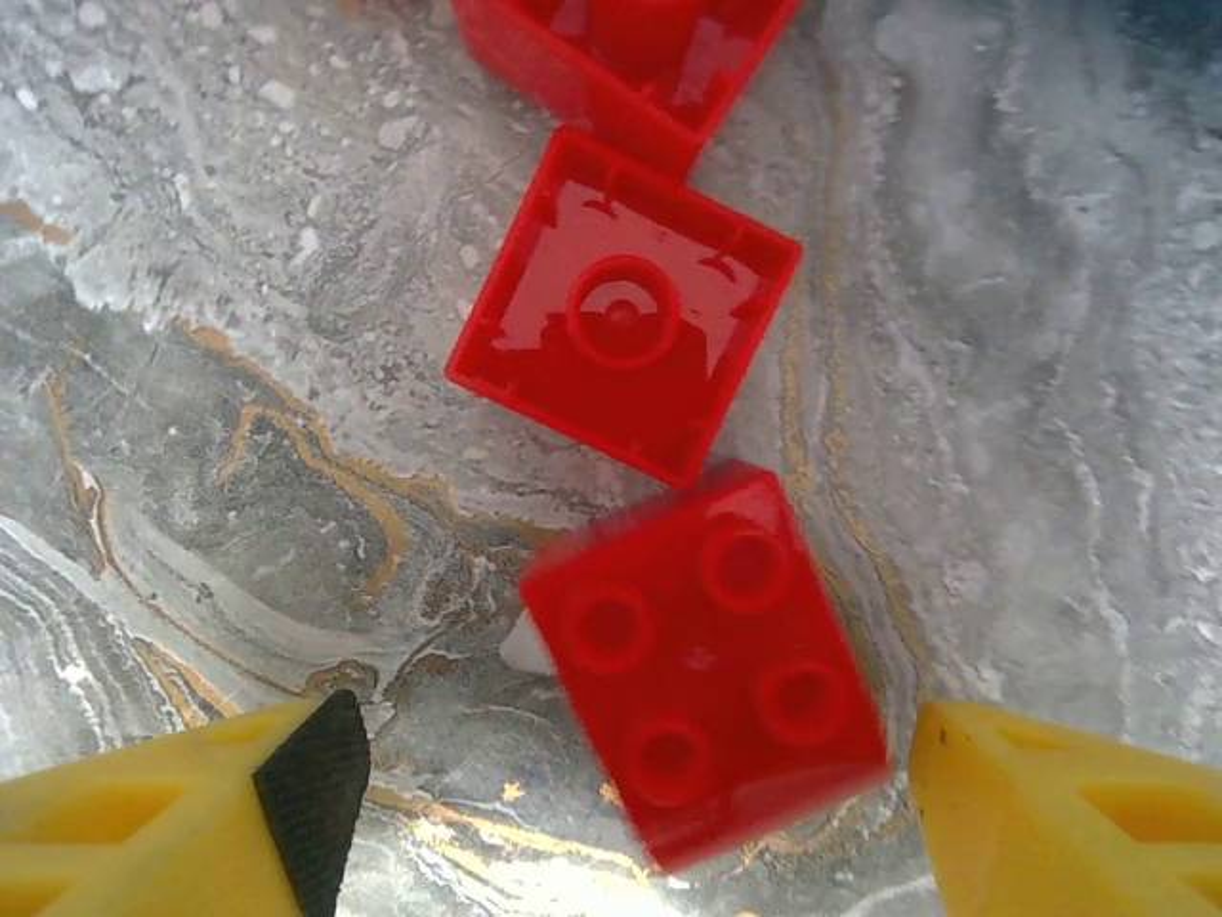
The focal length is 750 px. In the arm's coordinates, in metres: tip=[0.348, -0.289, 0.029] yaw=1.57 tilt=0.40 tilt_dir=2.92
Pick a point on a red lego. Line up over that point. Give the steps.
Red lego: pixel (684, 616)
Spot straight below the gripper: (630, 741)
Error right in the picture ≈ 0.006 m
Error up in the picture ≈ 0.018 m
Picture right, in the arm's axes = (cos(yaw), sin(yaw)) = (cos(1.57), sin(1.57)) = (0.001, 1.000)
Picture up, in the arm's axes = (-sin(yaw), cos(yaw)) = (-1.000, 0.001)
Move = error right × picture right + error up × picture up = 0.006 × (0.001, 1.000) + 0.018 × (-1.000, 0.001) = (-0.018, 0.006) m
Target = tip + move = (0.348, -0.289) + (-0.018, 0.006) = (0.330, -0.283) m
Distance to move = √((-0.018)² + 0.006²) = 0.019 m
Lined up already (within 0.02 m)? 0.019 < 0.02, so yes
